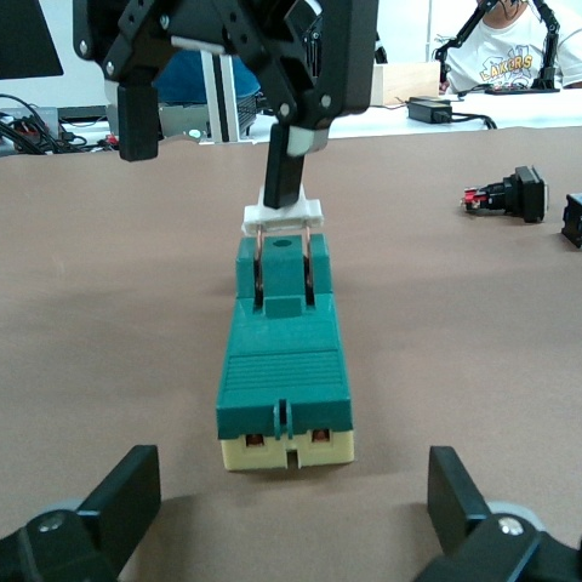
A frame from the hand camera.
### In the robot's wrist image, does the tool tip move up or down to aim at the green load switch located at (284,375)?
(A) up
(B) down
(A)

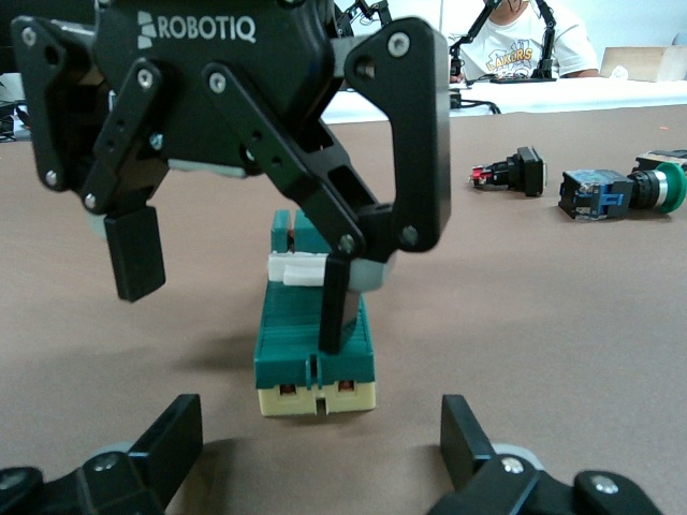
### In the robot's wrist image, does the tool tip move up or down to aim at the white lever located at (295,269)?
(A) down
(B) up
(B)

